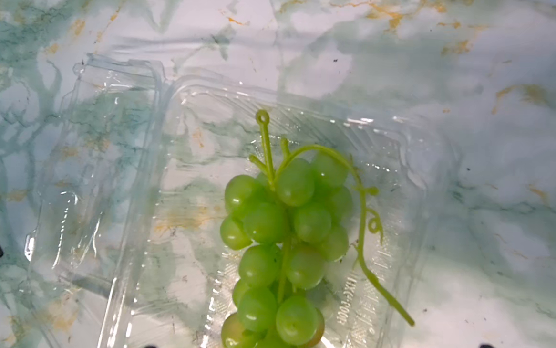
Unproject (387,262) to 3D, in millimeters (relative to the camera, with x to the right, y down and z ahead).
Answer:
(57, 43, 159)

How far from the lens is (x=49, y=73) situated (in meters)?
0.28

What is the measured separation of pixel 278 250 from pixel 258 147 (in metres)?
0.07

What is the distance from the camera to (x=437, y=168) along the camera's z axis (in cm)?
15.2

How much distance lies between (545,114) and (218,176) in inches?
6.88

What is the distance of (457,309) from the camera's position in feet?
0.47

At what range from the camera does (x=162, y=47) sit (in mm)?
231

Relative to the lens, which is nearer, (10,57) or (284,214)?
(284,214)

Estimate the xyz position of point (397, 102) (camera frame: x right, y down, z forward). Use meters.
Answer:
(0.063, -0.035, 0.162)

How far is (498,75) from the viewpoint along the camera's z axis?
0.469 ft

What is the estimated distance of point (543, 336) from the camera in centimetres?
12.9

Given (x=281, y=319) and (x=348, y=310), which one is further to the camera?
(x=348, y=310)

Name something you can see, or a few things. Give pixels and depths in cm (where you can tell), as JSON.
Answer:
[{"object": "open clear container", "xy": [179, 138]}, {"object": "green grapes", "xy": [279, 278], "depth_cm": 15.0}]

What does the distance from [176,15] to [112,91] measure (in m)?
0.07

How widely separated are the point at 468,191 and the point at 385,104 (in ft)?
0.19

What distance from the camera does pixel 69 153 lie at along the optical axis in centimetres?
26.5

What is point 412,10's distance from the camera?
0.530ft
